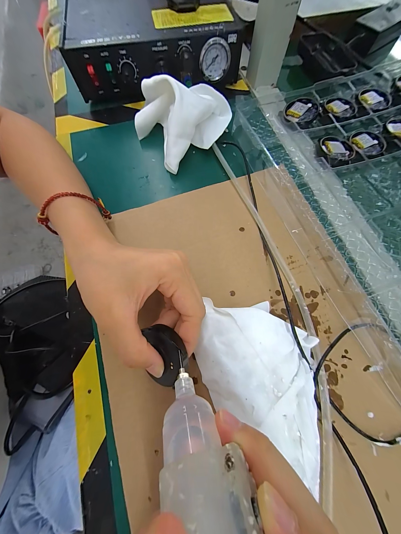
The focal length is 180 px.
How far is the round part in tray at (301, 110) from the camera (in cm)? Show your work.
Edge pixels: (283, 111), (319, 111)
True span ~ 5.0 cm
Span in pixels = 319 - 283 = 36 px
Depth = focal length * true span / span in pixels = 180 * 5.0 / 36 = 25.0 cm
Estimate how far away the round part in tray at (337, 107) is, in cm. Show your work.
Edge pixels: (325, 108), (355, 108)
True span ~ 4.3 cm
Span in pixels = 355 - 325 = 30 px
Depth = focal length * true span / span in pixels = 180 * 4.3 / 30 = 25.8 cm
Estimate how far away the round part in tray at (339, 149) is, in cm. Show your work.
Edge pixels: (319, 143), (354, 156)
True span ~ 4.9 cm
Span in pixels = sqrt((354 - 319)**2 + (156 - 143)**2) = 37 px
Depth = focal length * true span / span in pixels = 180 * 4.9 / 37 = 23.8 cm
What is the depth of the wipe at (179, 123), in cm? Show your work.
Edge pixels: (144, 78), (208, 149)
True span ~ 12.1 cm
Span in pixels = sqrt((208 - 144)**2 + (149 - 78)**2) = 96 px
Depth = focal length * true span / span in pixels = 180 * 12.1 / 96 = 22.7 cm
